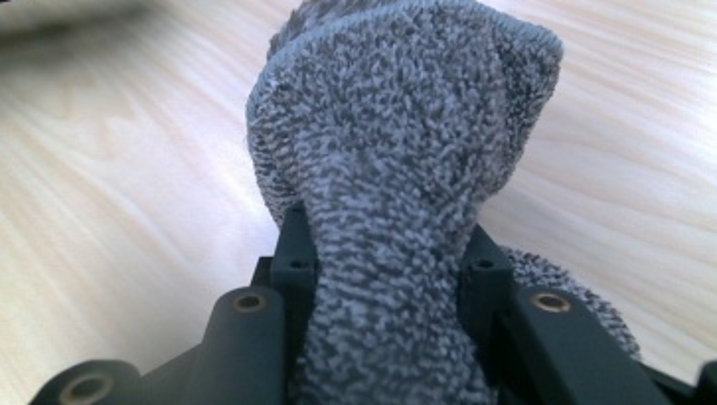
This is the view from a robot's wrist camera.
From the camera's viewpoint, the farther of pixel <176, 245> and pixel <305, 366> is pixel <176, 245>.
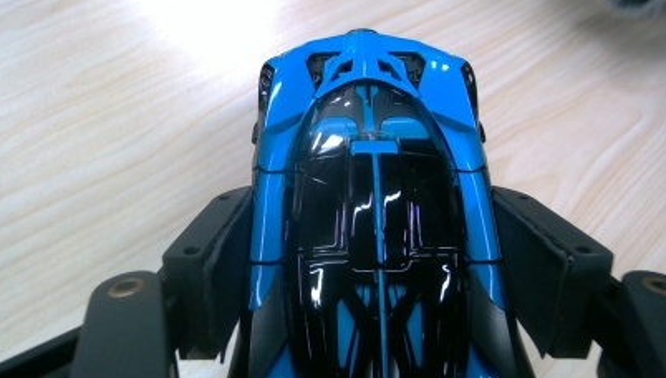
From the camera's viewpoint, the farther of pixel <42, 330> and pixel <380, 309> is pixel <42, 330>.
